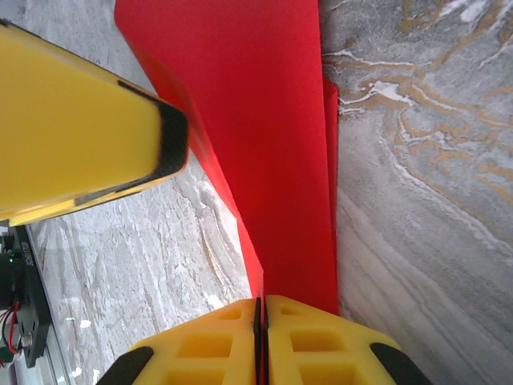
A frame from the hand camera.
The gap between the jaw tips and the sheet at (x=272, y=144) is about 50 mm.
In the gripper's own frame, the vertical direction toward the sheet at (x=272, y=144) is up.
